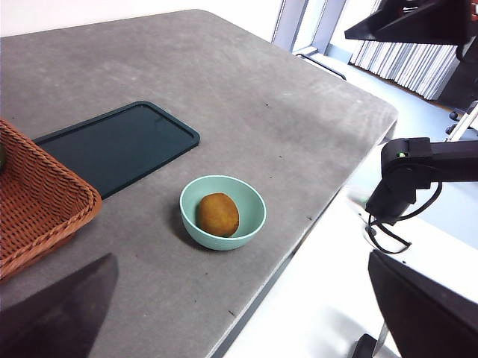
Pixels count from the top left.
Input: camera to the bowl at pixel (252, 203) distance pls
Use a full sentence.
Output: The image puts the bowl at pixel (252, 203) at a depth of 49.8 cm.
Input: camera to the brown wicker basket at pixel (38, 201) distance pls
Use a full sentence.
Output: The image puts the brown wicker basket at pixel (38, 201) at a depth of 45.0 cm.
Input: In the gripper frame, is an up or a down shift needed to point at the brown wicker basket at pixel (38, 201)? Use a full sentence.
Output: For pointing at the brown wicker basket at pixel (38, 201), the required vertical shift in the gripper's frame is down.
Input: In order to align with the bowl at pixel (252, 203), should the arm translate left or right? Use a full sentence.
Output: Horizontally, the bowl at pixel (252, 203) is offset from the gripper to the right.
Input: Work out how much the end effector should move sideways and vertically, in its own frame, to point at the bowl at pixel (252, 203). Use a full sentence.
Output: The in-plane displacement from the gripper axis to the bowl at pixel (252, 203) amounts to 1.1 cm right and 13.6 cm down.
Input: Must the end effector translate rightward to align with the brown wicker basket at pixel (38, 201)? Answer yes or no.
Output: no
